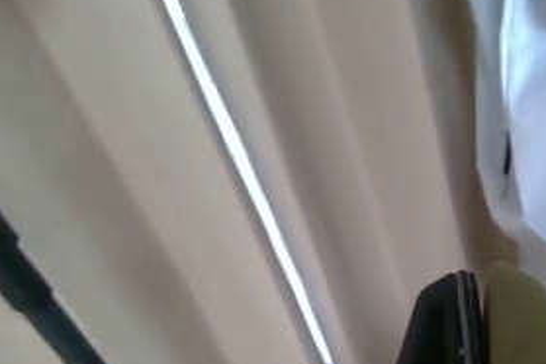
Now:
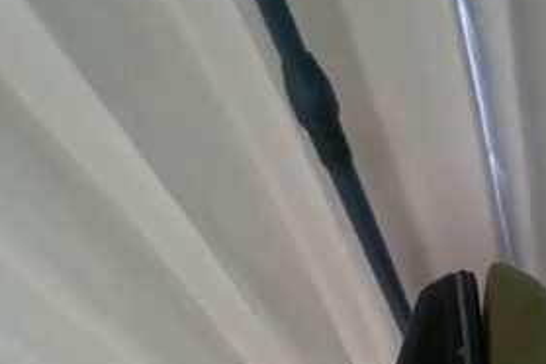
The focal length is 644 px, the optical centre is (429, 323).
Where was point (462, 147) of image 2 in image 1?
[256, 271]
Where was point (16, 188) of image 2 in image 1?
out of view
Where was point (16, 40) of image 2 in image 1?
out of view
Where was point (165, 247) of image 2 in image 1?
out of view
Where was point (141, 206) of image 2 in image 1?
out of view
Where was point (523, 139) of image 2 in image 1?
[324, 258]
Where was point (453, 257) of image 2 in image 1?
out of view
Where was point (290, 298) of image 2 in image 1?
out of view
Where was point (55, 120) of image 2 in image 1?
out of view
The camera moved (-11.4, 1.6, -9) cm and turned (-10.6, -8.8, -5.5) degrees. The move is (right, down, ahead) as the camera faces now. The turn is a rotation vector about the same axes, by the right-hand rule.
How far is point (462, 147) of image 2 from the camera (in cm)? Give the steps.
Match in image 1: (256, 271)
Lens distortion: small
Corrected for the turn = (256, 271) rotated by (10.6, 8.8, 5.5) degrees = (366, 139)
Parallax in x = 366 − 462 = -96 px
Pixels from centre = 366 − 429 = -63 px
Depth = (focal length × move right − pixels from centre × move ahead) / parallax = (644 × (-11.4) − (-63) × (-9)) / (-96) = (-7341.6 − 567) / (-96) = -7908.6 / (-96) = 82.4 cm
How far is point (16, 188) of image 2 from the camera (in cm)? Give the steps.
Match in image 1: out of view, so can't triangulate
Estimated depth ≈ 77.6 cm
